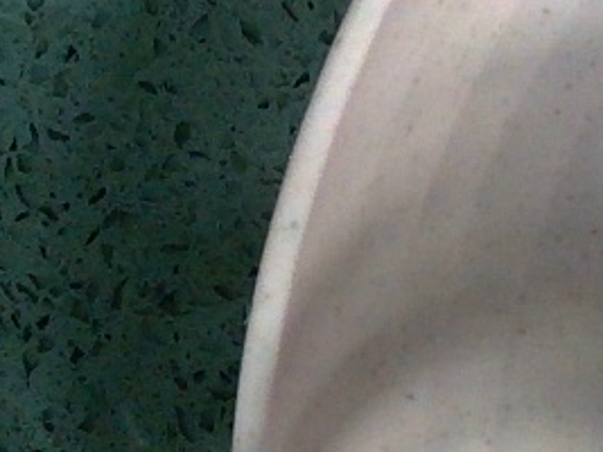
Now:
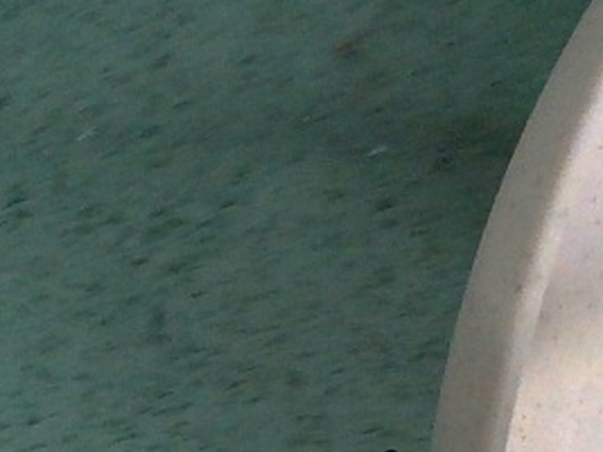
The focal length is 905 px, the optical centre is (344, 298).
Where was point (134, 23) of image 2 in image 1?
out of view
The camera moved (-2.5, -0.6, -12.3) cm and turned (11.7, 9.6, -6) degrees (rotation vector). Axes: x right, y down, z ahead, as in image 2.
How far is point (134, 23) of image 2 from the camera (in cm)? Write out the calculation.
Same point in image 1: out of view, so can't triangulate
Depth ≈ 21.5 cm
